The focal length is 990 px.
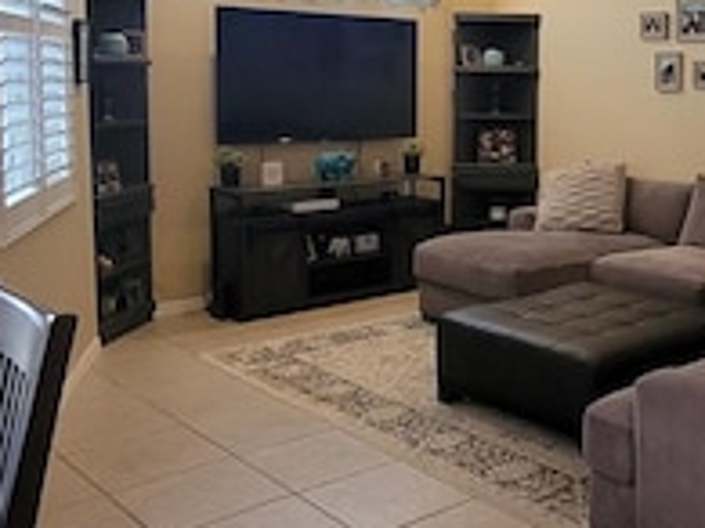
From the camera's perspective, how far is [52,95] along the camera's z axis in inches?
173

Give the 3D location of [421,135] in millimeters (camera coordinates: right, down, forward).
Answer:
(478, -849, 6578)

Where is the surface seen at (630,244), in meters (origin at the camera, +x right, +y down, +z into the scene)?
(1.54, -0.10, 5.30)

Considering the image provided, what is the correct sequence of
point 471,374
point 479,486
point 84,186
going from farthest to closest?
point 84,186
point 471,374
point 479,486

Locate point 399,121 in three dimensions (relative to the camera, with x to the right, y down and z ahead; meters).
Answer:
(0.32, -0.91, 6.35)

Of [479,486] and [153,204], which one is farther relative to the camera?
[153,204]

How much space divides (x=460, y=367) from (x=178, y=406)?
3.79ft

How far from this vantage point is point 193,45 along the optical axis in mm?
5789

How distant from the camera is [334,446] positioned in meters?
3.80

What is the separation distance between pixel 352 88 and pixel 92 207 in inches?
70.6

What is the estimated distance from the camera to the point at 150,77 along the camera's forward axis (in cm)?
567

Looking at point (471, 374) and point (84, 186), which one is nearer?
point (471, 374)

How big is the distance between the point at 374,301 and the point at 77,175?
6.30 feet

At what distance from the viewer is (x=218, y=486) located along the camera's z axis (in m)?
3.54

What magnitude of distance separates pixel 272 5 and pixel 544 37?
1.75 m

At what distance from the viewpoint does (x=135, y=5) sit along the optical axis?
5.45 m

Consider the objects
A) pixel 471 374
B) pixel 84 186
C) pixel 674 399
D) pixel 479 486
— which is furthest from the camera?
pixel 84 186

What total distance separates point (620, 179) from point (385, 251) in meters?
1.50

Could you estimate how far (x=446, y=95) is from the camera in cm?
664

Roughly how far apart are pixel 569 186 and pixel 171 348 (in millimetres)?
2305

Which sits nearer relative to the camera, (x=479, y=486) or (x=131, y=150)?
(x=479, y=486)

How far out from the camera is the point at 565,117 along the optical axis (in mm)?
6283

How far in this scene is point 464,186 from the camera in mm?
6512
